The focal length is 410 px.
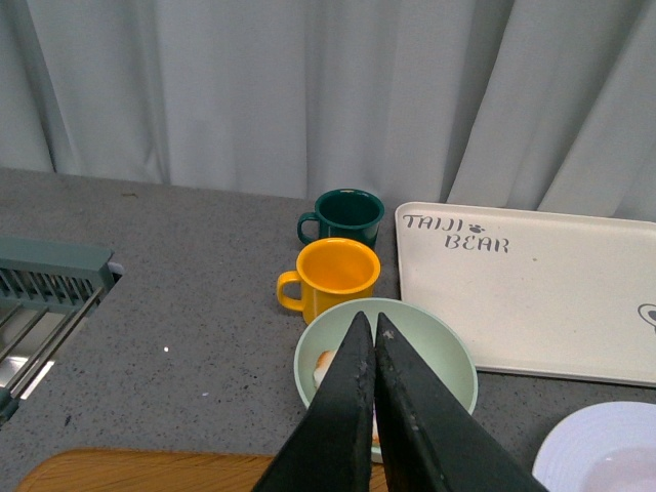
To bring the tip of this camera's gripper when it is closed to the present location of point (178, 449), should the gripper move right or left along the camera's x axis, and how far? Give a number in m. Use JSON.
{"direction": "left", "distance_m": 0.120}

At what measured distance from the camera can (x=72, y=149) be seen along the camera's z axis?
1.948 ft

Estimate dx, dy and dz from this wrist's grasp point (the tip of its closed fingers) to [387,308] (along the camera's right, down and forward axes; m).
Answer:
(0.042, 0.030, 0.253)

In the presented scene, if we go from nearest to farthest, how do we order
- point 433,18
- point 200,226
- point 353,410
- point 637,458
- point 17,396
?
point 353,410, point 637,458, point 17,396, point 433,18, point 200,226

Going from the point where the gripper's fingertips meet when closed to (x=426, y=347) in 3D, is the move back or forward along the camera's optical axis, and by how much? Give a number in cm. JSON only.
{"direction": "forward", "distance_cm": 24.2}

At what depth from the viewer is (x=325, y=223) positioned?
1.418 feet

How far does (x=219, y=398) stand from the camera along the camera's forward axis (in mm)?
335

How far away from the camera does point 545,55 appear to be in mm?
438

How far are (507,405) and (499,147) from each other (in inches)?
12.35

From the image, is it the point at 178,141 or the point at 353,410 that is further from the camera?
the point at 178,141

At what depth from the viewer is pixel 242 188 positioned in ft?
1.984

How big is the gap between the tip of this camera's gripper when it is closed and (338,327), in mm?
252

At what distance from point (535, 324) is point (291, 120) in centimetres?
37.3

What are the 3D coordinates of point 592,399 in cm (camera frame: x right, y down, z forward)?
(23.5, 13.1, 35.9)

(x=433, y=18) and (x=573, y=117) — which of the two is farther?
(x=573, y=117)

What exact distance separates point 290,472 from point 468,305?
413 millimetres

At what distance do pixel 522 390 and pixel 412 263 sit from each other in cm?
18.0

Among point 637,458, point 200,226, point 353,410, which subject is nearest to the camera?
point 353,410

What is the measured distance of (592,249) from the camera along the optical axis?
0.527 metres

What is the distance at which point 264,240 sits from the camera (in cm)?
51.5

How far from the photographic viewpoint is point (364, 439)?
0.063 meters

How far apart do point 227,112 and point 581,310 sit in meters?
0.484

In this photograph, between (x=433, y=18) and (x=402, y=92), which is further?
(x=402, y=92)

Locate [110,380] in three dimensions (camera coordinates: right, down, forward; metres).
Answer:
(-0.185, 0.110, 0.346)

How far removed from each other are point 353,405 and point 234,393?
0.981 ft

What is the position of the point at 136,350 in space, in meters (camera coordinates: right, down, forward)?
(-0.174, 0.090, 0.372)

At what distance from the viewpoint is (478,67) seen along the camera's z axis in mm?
472
